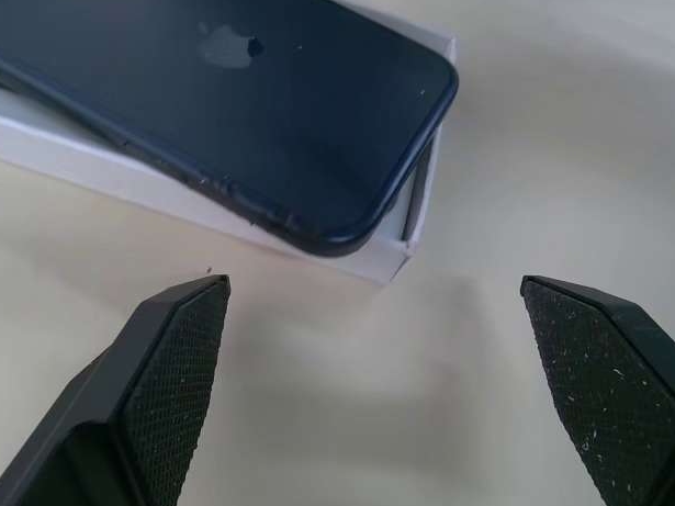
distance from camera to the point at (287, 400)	0.109 m.
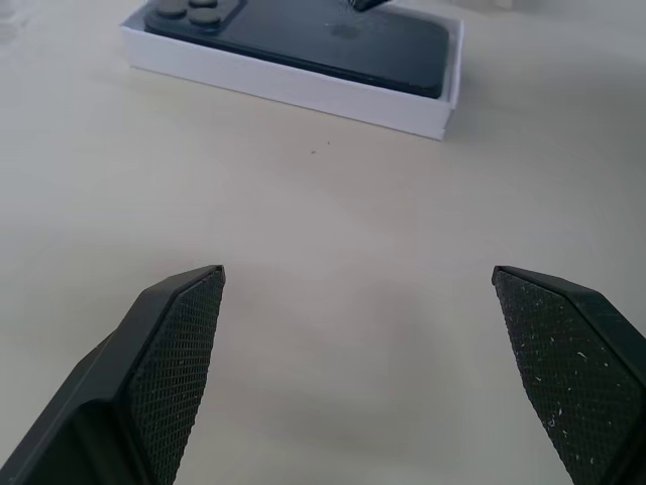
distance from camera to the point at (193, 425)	0.078 m.
